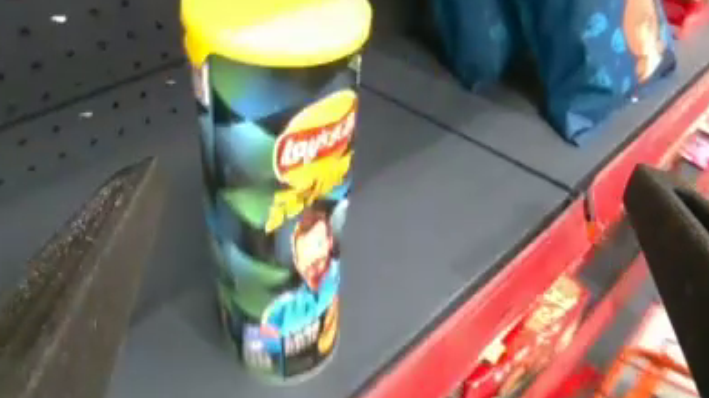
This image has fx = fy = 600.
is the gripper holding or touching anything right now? No, the jaws are open and not touching anything.
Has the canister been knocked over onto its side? No, it's upright.
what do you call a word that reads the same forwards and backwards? A palindrome.
Tell me the distance from the camera to the point at (635, 395). The camera is 1312 millimetres from the point at (635, 395).
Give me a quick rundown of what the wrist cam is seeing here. The view looks down at a dark grey store shelf with a red front edge, with a gripper jaw on each side. A tall snack canister with a yellow lid stands on the shelf between the jaws, and blue bags sit further back. Other red and orange packaging is blurry on the lower right.
